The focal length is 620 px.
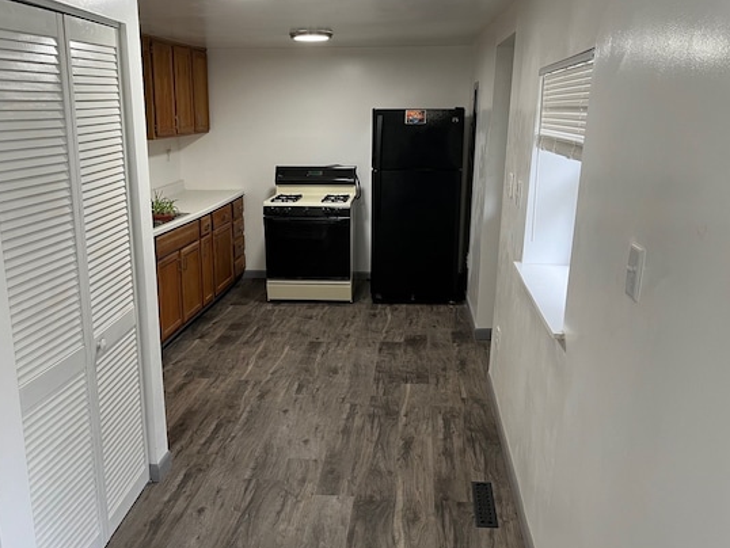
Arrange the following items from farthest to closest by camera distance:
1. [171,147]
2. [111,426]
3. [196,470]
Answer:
[171,147]
[196,470]
[111,426]

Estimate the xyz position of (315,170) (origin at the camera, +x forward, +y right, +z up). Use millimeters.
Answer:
(5763, -467, 976)

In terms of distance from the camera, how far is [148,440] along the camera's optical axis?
8.90 feet

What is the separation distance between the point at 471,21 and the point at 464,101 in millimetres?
1716

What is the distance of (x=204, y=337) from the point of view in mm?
4590

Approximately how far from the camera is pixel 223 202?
5.33 metres

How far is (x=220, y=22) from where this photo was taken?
3.90 metres

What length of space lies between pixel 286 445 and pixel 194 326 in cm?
199

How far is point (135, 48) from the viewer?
2387 mm

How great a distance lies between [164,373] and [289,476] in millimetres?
1462

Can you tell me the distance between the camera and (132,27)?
7.74 feet

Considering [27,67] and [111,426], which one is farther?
[111,426]

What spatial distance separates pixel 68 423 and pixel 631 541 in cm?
169

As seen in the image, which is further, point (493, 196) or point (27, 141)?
point (493, 196)

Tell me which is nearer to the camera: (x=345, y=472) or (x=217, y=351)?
(x=345, y=472)

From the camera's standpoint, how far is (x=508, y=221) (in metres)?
3.33

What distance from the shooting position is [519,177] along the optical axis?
3.03 metres

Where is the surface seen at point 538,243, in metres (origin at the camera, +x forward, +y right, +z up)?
(2.80, 0.78, 0.14)

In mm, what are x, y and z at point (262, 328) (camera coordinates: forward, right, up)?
(4775, -797, -426)

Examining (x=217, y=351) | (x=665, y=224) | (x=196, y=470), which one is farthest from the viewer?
(x=217, y=351)

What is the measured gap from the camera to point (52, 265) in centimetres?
189

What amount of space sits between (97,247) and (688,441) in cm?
190

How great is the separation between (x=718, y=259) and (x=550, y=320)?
118cm
